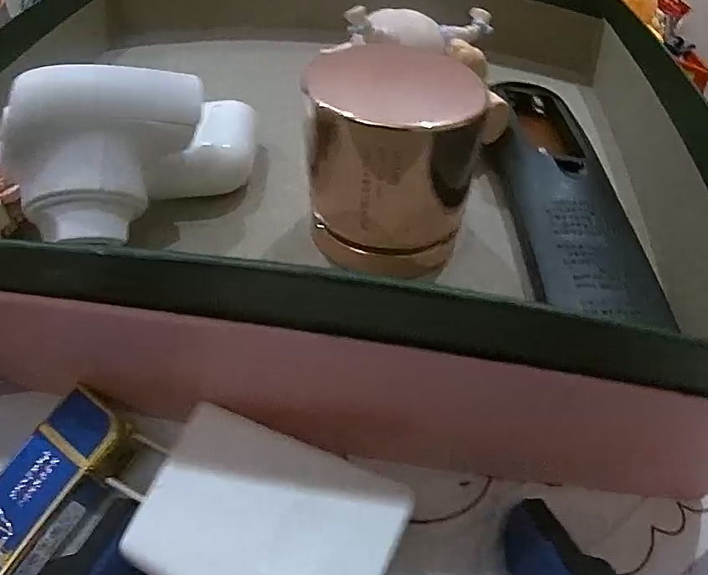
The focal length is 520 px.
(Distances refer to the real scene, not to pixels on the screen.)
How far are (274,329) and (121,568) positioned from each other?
2.29 inches

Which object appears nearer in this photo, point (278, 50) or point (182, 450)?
point (182, 450)

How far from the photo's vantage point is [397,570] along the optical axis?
0.327ft

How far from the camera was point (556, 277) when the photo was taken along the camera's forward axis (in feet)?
0.457

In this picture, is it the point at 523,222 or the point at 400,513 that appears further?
the point at 523,222

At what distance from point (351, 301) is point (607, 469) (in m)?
0.074

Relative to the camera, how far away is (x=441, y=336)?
0.259ft

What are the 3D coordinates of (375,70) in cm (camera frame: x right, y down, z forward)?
(0.6, -5.6, 12.5)

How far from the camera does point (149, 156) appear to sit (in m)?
0.137

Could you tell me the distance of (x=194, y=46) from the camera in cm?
25.7

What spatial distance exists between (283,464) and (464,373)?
0.041 m

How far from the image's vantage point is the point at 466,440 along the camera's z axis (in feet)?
0.333

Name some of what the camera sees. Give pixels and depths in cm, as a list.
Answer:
- white slab-shaped block [269,542]: 8.7 cm
- rose-gold canister [390,157]: 11.6 cm
- dark remote [578,216]: 15.1 cm
- blue-and-gold flat case [17,509]: 9.1 cm
- storage box [302,375]: 9.3 cm

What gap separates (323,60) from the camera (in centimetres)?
12.9

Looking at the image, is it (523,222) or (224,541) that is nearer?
(224,541)

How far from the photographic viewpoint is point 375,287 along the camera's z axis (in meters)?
0.075

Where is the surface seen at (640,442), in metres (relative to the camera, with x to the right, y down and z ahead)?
(0.060, 0.029, 0.091)

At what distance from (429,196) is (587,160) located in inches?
3.23
